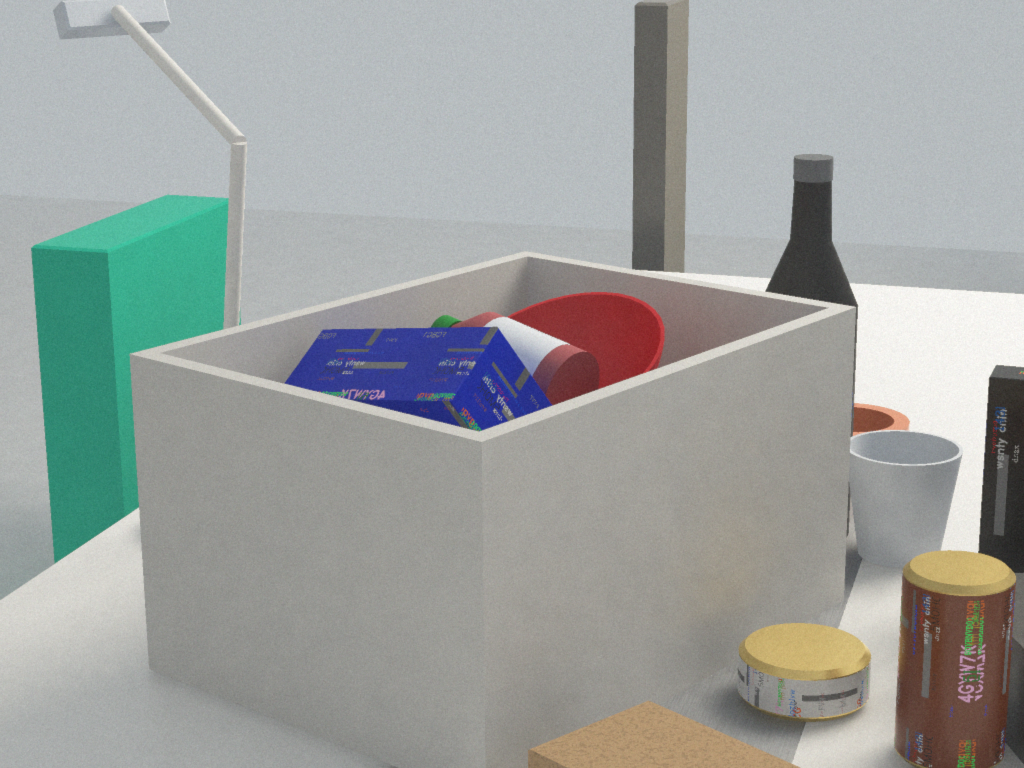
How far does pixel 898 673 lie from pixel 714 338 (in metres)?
0.34

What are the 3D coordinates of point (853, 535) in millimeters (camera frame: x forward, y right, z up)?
(1587, 271, -120)

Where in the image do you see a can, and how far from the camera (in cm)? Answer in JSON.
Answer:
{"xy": [804, 672], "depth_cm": 125.3}

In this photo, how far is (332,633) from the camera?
1219 mm

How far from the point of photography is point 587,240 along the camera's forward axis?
5.96m

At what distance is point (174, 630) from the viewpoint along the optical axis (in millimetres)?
1321

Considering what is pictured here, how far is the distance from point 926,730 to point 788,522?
225mm

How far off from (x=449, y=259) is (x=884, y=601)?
432.0cm

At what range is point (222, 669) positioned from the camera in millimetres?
1297

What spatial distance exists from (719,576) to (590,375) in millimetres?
162

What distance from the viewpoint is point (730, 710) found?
1.28 m

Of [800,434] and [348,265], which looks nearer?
[800,434]

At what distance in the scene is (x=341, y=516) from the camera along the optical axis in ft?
3.90

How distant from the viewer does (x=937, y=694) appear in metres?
1.18

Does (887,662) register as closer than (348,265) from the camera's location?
Yes

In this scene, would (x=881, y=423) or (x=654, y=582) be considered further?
(x=881, y=423)

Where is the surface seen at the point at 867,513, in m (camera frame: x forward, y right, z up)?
(1.515, 0.270, -0.098)

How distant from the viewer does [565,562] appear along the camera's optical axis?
46.56 inches
